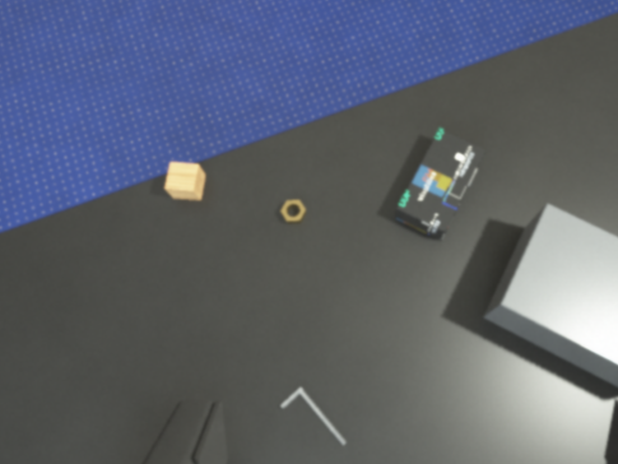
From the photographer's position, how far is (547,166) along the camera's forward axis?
433mm

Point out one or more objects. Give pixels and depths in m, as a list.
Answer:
- hex key [316, 411]: 0.394 m
- nut [288, 207]: 0.437 m
- block [185, 181]: 0.434 m
- box [440, 184]: 0.413 m

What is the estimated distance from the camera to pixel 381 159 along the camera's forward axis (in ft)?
1.468

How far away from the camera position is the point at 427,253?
0.422 metres

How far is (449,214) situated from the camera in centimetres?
40.5

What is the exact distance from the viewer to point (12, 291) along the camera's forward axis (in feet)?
1.456

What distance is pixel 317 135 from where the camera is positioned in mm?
459

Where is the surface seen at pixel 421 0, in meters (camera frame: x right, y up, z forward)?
(0.291, 0.597, 1.432)

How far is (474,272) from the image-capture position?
414 mm

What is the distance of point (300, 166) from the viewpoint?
0.452 meters

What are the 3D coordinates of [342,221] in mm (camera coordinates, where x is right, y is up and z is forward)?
(26, 8, 436)
